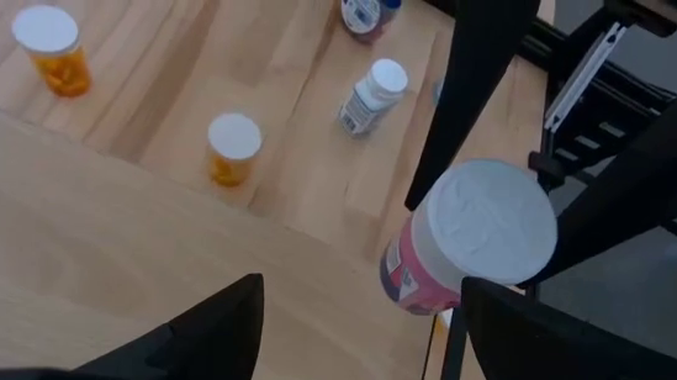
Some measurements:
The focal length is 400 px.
distance between the white bottle at x=379, y=90 and the orange medicine bottle at x=45, y=28 - 11.4 in.
the white bottle at x=379, y=90 width estimate - 1.7 in.
length of the white bottle at x=379, y=90 - 3.6 in.
